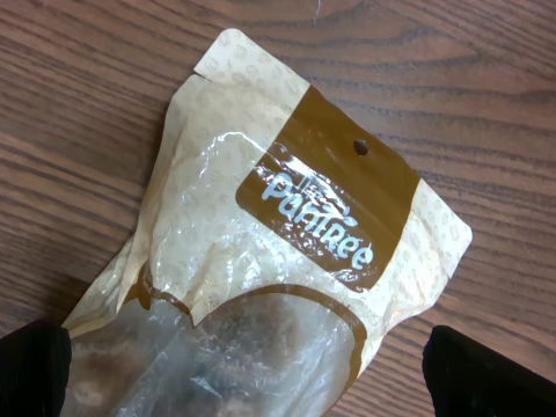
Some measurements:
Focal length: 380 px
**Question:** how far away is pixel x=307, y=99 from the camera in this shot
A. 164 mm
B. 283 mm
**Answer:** A. 164 mm

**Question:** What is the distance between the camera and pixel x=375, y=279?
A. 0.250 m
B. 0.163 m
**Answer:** B. 0.163 m

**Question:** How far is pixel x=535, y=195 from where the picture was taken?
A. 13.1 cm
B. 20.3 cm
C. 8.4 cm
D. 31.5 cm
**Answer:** B. 20.3 cm

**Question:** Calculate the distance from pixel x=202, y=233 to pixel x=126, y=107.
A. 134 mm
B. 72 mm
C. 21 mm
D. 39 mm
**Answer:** B. 72 mm

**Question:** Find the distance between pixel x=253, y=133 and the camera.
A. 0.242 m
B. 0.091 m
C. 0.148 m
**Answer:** C. 0.148 m

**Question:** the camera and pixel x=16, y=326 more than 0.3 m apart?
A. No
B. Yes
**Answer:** A. No

